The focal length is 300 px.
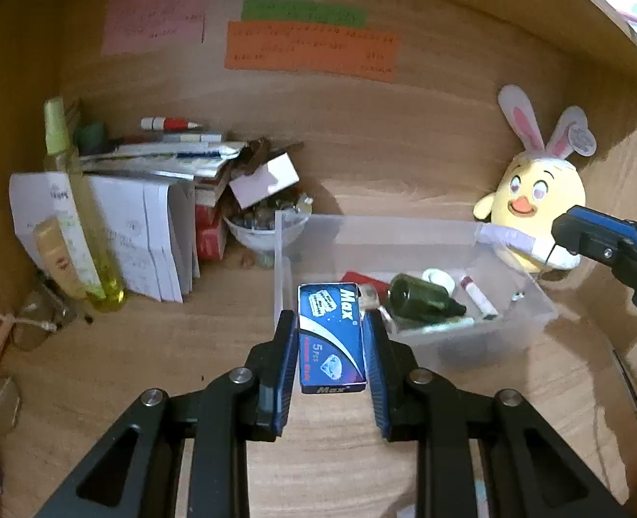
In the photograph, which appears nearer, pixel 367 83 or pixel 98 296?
pixel 98 296

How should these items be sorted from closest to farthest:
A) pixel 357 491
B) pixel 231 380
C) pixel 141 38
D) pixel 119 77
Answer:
pixel 231 380 < pixel 357 491 < pixel 141 38 < pixel 119 77

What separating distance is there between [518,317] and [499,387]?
8.2cm

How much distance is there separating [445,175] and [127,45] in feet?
1.595

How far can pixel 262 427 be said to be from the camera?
0.221ft

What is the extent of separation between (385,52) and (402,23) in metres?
0.048

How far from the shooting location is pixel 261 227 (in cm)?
31.7

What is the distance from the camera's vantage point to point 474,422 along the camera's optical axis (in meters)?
0.063

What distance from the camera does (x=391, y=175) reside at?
402mm

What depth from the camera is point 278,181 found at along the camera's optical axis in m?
0.315

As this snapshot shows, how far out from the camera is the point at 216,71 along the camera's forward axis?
0.957 feet

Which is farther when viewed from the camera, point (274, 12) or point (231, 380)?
point (274, 12)

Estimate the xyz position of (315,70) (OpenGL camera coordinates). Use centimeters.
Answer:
(-0.6, 22.4, -30.6)

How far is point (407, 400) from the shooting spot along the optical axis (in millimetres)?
74

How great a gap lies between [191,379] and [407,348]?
204 millimetres

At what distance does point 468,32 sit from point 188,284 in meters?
0.470

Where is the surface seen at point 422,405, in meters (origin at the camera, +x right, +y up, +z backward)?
(0.028, -0.041, -0.071)

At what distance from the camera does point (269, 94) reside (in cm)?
31.9

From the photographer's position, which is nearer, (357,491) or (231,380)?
(231,380)

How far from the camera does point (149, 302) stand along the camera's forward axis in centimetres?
28.3

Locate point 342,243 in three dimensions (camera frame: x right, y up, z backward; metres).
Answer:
(0.026, 0.017, -0.325)

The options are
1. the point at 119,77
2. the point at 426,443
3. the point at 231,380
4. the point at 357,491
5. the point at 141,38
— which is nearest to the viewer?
the point at 426,443

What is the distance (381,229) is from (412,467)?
0.779 feet
